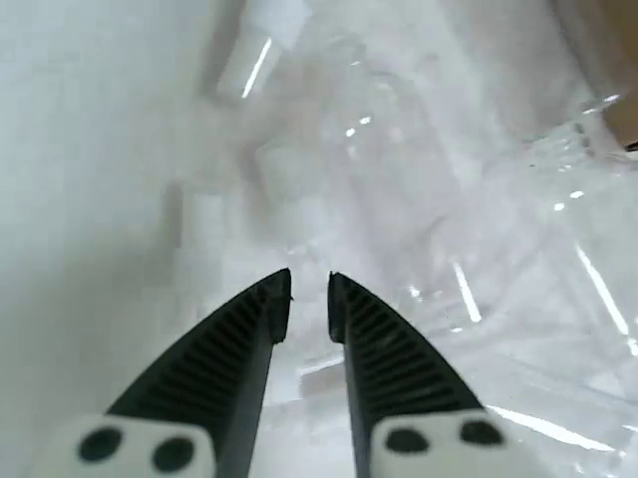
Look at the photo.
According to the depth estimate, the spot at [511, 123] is 8 inches from the camera.
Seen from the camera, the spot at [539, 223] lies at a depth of 8 inches.
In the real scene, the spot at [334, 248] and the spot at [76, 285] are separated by 4 inches, point to point.
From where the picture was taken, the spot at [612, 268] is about 8 inches away.
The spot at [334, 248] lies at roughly 8 inches from the camera.
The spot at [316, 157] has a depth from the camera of 8 inches.
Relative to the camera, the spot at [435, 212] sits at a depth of 8 inches.
